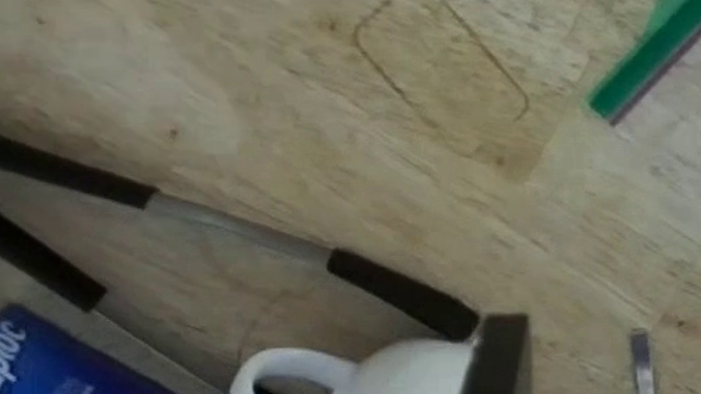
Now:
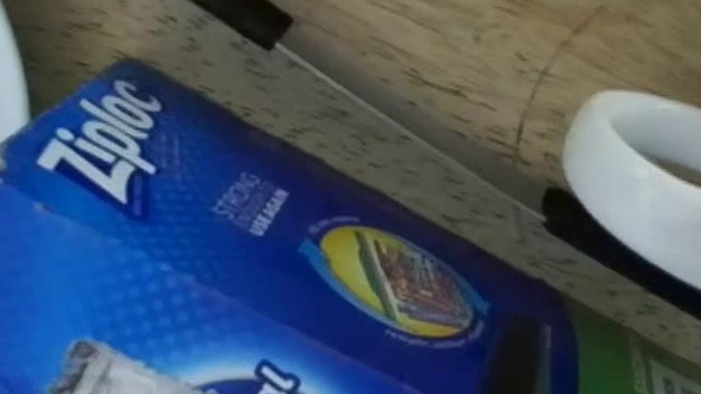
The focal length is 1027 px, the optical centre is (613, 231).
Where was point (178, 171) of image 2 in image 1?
[29, 378]
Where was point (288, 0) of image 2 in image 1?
[107, 278]
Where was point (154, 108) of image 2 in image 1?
[22, 337]
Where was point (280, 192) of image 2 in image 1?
[89, 387]
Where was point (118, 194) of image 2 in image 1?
out of view
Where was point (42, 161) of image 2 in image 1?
out of view
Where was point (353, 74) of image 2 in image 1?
[142, 317]
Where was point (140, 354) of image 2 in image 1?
out of view
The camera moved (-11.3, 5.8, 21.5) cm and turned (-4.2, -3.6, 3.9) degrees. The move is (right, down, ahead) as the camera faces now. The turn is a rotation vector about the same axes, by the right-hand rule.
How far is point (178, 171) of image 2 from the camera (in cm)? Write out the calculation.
Match in image 1: (29, 378)
Lens distortion: small
Without the rotation = (29, 378) rotated by (4.2, 3.6, -3.9) degrees = (124, 334)
Parallax in y = 334 - 171 = 163 px
Pixels from centre = 334 - 231 = 103 px
Depth = (focal length * move down - pixels from centre * move ahead) / parallax = (1027 * 5.8 - 103 * 21.5) / 163 = (5956.6 - 2214.5) / 163 = 3742.1 / 163 = 23.0 cm
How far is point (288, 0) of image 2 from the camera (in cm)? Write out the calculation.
Match in image 1: (107, 278)
Lens distortion: small
Without the rotation = (107, 278) rotated by (4.2, 3.6, -3.9) degrees = (187, 234)
Parallax in y = 234 - 0 = 234 px
Pixels from centre = 234 - 231 = 3 px
Depth = (focal length * move down - pixels from centre * move ahead) / parallax = (1027 * 5.8 - 3 * 21.5) / 234 = (5956.6 - 64.5) / 234 = 5892.1 / 234 = 25.2 cm
